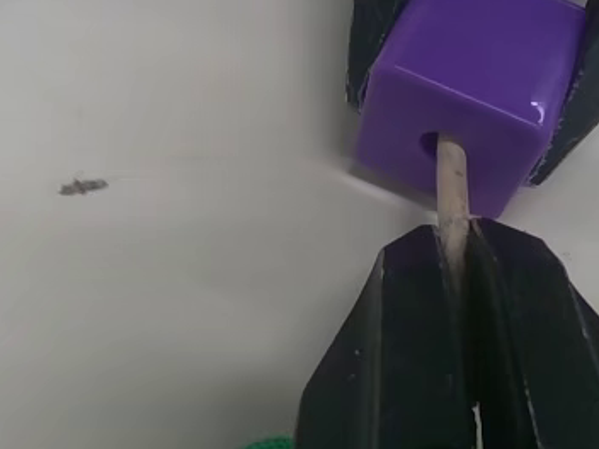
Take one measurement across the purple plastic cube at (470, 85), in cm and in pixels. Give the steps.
Physical span ≈ 2.9 cm
Edge pixels: (381, 48), (557, 122)
Apparent span = √((557 − 381)² + (122 − 48)²) = 191 px
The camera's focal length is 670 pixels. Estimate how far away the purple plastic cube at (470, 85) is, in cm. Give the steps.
Distance = focal length × physical span ÷ apparent span = 670 × 2.9 ÷ 191 = 10.2 cm
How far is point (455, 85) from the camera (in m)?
0.102
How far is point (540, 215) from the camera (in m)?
0.126
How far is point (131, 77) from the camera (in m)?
0.128
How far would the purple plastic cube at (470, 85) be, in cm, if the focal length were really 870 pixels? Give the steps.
Distance = focal length × physical span ÷ apparent span = 870 × 2.9 ÷ 191 = 13.2 cm
